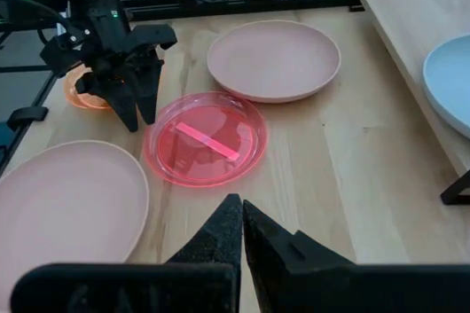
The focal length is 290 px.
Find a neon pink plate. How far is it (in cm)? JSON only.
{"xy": [206, 136], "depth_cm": 37.3}
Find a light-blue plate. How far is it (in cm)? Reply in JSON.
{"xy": [457, 70], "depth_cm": 31.4}
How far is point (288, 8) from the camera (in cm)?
53.9
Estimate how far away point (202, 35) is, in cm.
52.0
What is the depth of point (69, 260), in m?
0.29
